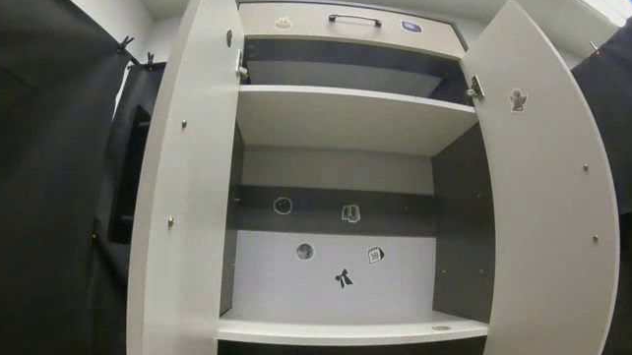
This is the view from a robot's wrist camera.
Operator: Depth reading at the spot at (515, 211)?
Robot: 43.8 cm
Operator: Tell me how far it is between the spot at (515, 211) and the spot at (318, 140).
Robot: 45.9 cm
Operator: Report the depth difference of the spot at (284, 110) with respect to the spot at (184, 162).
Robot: 32.9 cm
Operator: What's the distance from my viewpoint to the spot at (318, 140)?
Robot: 73.2 cm
